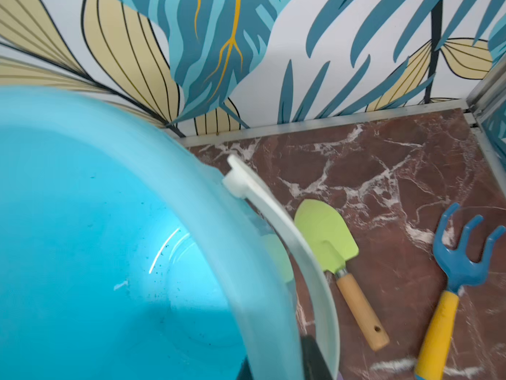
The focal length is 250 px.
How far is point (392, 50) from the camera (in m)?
0.342
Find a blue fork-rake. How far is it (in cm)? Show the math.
Location: (464, 272)
Edges: (416, 363), (477, 215)
Size in the image = sqrt((477 - 416)**2 + (363 - 215)**2) = 160 px
Physical size ~ 19.9 cm
Depth = focal length * physical size / size in the image = 250 * 19.9 / 160 = 31.1 cm
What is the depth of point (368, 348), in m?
0.299
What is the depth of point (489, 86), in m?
0.409
